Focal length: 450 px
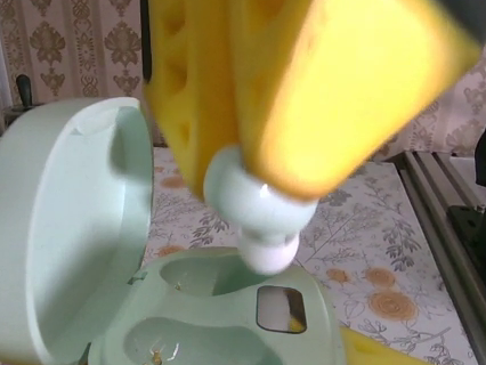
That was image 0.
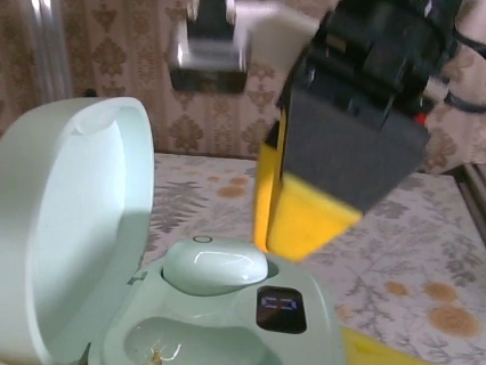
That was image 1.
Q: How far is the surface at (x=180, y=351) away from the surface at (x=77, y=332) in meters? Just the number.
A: 0.017
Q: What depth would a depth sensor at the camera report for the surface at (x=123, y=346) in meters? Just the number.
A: 0.065
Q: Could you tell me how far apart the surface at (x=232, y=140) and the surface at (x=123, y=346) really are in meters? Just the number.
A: 0.750
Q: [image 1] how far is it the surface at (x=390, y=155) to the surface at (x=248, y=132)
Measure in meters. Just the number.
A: 0.624
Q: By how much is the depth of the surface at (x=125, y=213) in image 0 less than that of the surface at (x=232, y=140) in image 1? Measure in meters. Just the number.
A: 0.710
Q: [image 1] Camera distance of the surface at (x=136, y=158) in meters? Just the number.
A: 0.095
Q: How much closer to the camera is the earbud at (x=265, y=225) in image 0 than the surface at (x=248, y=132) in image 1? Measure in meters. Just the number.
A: 0.720
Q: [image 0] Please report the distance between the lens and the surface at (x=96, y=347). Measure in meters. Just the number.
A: 0.064
